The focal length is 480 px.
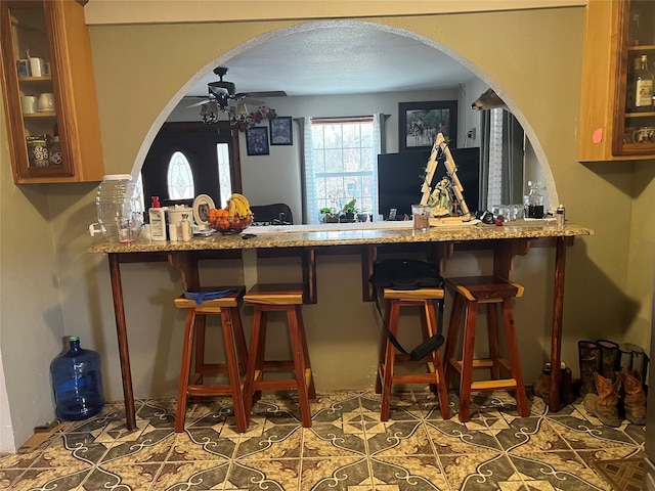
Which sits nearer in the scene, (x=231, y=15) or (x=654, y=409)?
(x=654, y=409)

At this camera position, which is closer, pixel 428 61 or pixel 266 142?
pixel 428 61

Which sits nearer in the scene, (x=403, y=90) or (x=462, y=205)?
(x=462, y=205)

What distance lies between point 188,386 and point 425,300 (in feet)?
3.88

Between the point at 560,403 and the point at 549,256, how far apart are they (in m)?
0.74

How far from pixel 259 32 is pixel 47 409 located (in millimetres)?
2100

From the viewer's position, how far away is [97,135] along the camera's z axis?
2.33 meters

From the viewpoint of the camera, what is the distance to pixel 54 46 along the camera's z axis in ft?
6.77

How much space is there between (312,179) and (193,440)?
4894 millimetres

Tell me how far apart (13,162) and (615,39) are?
2700 millimetres

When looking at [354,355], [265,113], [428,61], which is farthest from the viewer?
[265,113]

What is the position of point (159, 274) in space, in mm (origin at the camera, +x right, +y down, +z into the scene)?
(-877, 152, 2527)

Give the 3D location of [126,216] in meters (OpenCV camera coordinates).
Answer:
(-0.96, -0.14, 2.31)

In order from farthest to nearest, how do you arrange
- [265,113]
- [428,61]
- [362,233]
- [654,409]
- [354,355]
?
[265,113] > [428,61] > [354,355] > [362,233] > [654,409]

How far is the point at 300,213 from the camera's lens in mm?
6828

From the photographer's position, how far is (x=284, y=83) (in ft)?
18.4

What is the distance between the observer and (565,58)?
2.33 meters

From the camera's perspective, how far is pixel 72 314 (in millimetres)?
2529

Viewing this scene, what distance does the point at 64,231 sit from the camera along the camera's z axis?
2.45 metres

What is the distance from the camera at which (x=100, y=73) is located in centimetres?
232

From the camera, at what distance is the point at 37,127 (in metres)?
2.16

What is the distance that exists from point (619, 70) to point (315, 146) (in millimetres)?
4849

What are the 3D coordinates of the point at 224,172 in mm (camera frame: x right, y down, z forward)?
(-1417, -1008, 6680)
